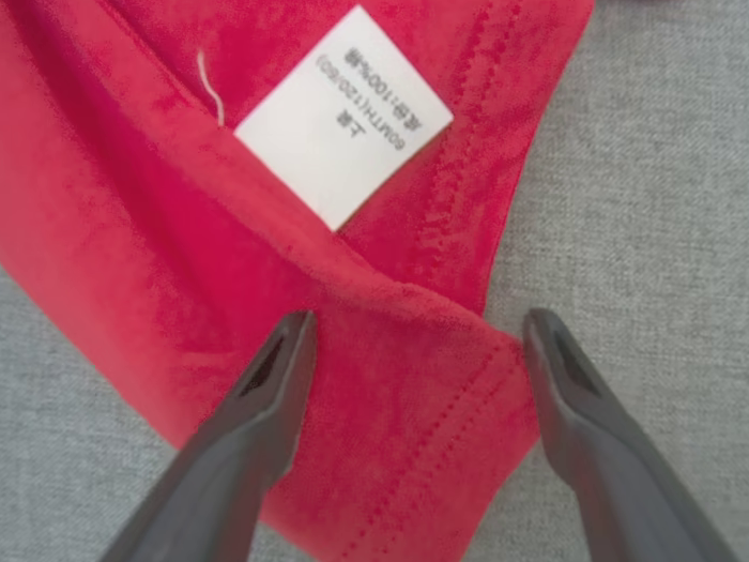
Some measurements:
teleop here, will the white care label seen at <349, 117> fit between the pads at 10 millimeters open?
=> no
